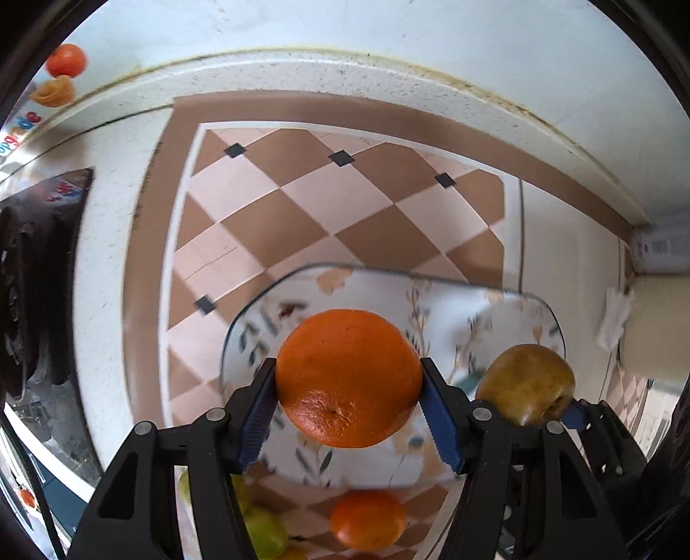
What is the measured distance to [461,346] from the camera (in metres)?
0.182

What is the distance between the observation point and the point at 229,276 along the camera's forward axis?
0.173 meters

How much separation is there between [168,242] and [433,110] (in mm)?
238

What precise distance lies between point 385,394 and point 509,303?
0.442 feet

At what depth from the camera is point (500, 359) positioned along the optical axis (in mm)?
132

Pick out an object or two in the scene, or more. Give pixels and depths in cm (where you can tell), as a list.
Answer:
- patterned tray [509, 310]: 17.5 cm
- speckled white tabletop [345, 73]: 14.6 cm
- green fruit [265, 532]
- dark stove [39, 276]
- brown-and-cream checked mat [302, 207]: 17.6 cm
- orange [348, 377]: 9.2 cm

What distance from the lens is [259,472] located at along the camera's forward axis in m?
0.177

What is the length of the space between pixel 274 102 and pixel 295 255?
0.432 ft

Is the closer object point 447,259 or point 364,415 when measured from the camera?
point 364,415

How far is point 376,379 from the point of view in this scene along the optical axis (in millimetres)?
93

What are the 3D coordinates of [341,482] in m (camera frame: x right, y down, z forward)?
(-0.004, 0.140, 0.157)

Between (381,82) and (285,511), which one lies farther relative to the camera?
(285,511)

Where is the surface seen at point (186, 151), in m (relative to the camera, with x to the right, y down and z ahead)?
(-0.131, -0.115, 0.165)

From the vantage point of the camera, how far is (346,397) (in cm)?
9.2

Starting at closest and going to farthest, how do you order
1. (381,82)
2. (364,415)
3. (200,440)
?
(200,440) < (364,415) < (381,82)

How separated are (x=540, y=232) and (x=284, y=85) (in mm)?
261

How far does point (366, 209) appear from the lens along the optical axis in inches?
7.12

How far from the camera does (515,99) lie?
0.457 ft
